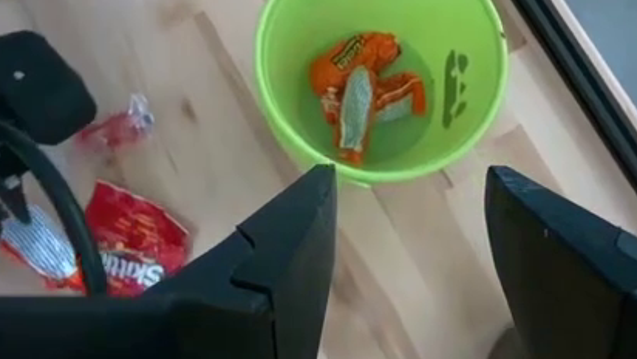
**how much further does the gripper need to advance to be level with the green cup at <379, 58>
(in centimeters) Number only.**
28.2

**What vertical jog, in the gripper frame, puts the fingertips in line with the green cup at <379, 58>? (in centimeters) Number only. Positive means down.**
4.5

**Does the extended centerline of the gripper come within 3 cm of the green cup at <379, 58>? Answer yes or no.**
No.

